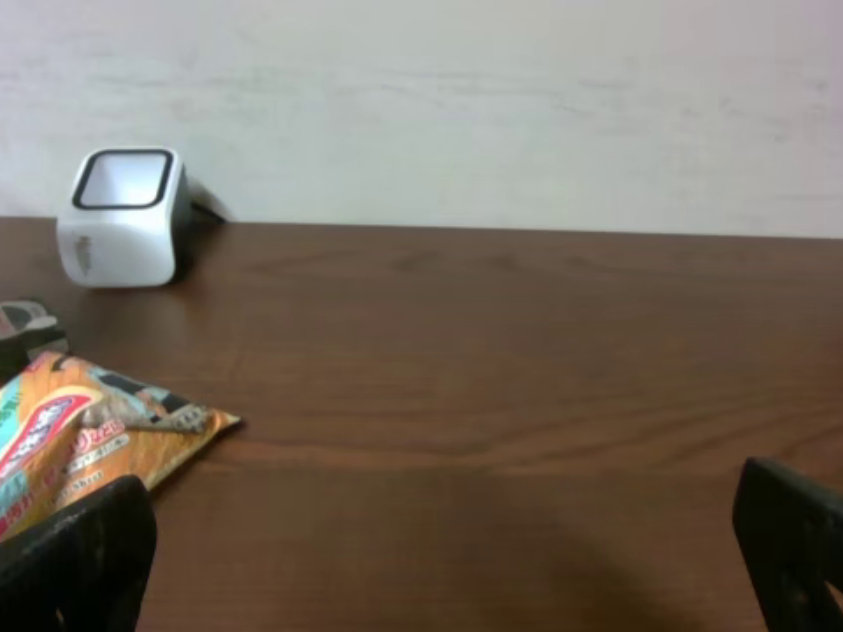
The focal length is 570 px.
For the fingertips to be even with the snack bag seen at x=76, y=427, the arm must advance 0.157 m.
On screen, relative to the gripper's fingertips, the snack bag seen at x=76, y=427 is higher.
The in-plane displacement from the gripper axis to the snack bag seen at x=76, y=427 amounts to 0.177 m to the left and 0.096 m down.
